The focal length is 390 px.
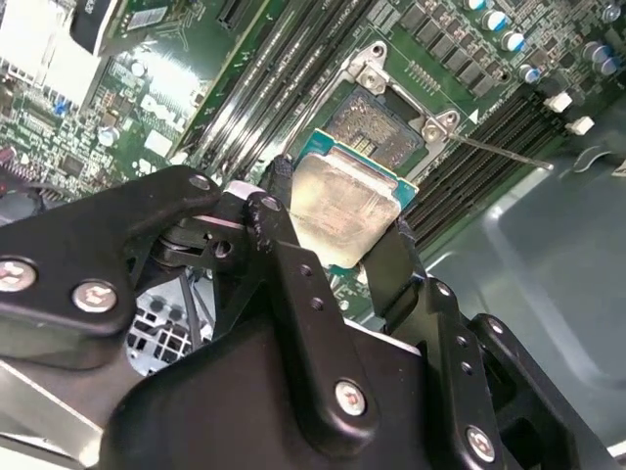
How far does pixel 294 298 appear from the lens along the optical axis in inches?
3.03

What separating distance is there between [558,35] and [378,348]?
0.640 feet

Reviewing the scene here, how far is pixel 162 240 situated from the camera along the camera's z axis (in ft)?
0.321

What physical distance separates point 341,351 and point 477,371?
0.037m

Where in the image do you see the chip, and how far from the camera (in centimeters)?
(350, 201), 14.3 centimeters

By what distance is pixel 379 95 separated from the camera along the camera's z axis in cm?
20.5

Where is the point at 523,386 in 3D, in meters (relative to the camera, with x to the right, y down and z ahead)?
(0.052, 0.038, 0.095)

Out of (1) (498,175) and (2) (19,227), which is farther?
(1) (498,175)

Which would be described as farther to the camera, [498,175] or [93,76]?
[498,175]

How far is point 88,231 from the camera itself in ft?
0.234

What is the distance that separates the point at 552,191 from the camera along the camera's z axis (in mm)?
219

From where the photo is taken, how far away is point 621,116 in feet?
0.663

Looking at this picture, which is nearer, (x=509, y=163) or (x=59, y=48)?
(x=59, y=48)

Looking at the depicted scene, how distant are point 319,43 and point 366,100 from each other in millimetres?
37

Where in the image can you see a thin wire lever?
(499, 152)

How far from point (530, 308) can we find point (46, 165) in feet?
0.932

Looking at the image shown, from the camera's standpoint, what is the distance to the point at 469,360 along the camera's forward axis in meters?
0.088

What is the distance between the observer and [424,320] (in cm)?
10.5

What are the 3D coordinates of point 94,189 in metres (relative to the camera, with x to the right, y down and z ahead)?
(-0.137, -0.028, 0.243)
